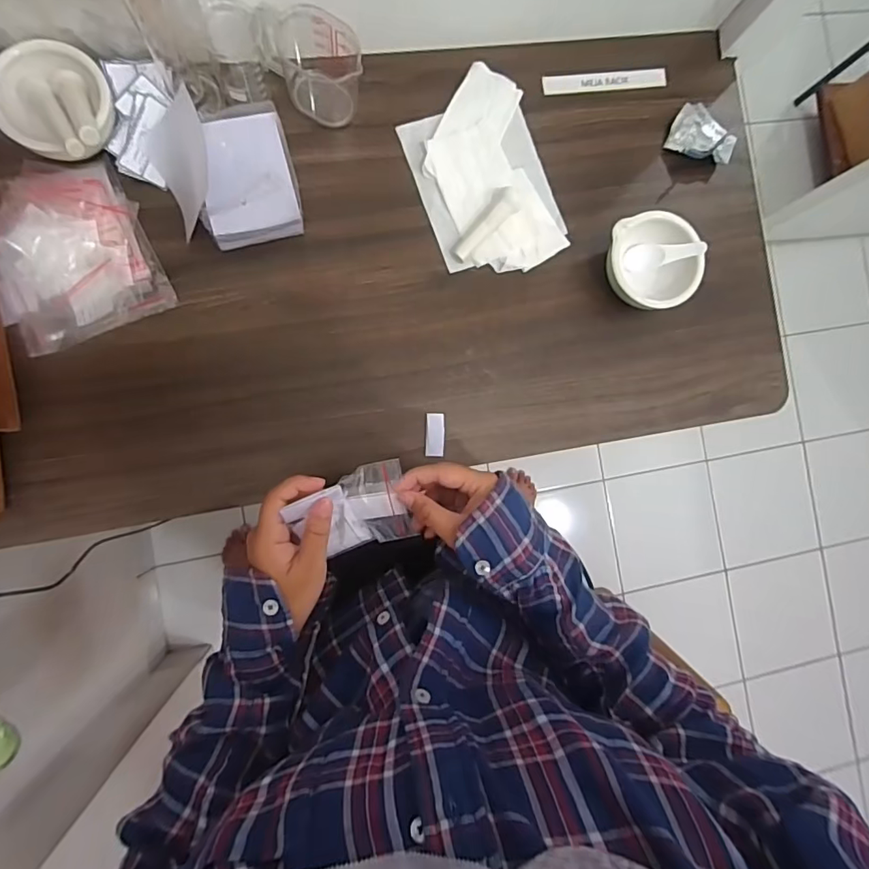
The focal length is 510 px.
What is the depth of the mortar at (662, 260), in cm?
54.2
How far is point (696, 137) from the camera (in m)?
0.556
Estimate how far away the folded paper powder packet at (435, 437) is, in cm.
53.4
